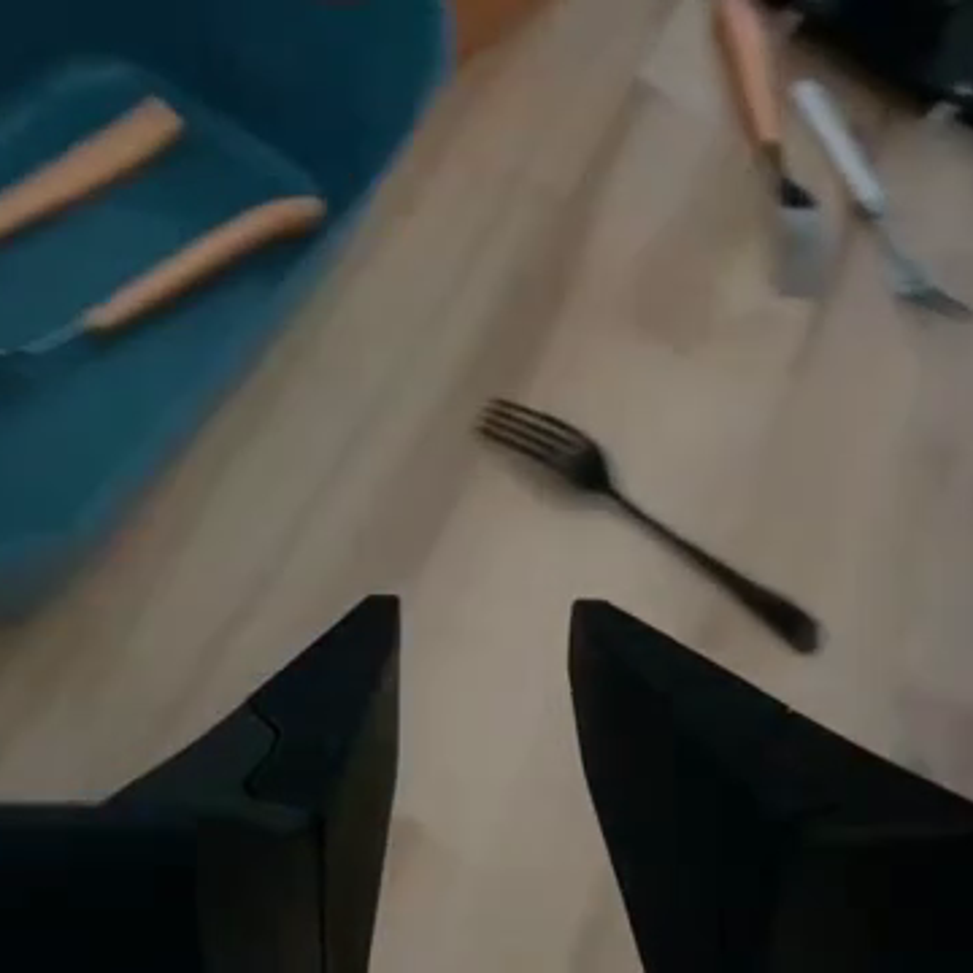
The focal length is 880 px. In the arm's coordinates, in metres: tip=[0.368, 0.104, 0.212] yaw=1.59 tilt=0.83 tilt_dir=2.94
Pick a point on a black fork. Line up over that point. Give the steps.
Black fork: pixel (525, 431)
Where the gripper would land: (308, 822)
Gap right in the picture ≈ 0.082 m
Gap up in the picture ≈ 0.156 m
Picture right, in the arm's axes = (cos(yaw), sin(yaw)) = (cos(1.59), sin(1.59)) = (-0.019, 1.000)
Picture up, in the arm's axes = (-sin(yaw), cos(yaw)) = (-1.000, -0.019)
Move = gap right * picture right + gap up * picture up = 0.082 * (-0.019, 1.000) + 0.156 * (-1.000, -0.019) = (-0.158, 0.079) m
Target = tip + move = (0.368, 0.104) + (-0.158, 0.079) = (0.210, 0.183) m
Length of the move = sqrt((-0.158)^2 + 0.079^2) = 0.177 m
Lined up before the move (within 0.02 m)? 0.177 >= 0.02, so no
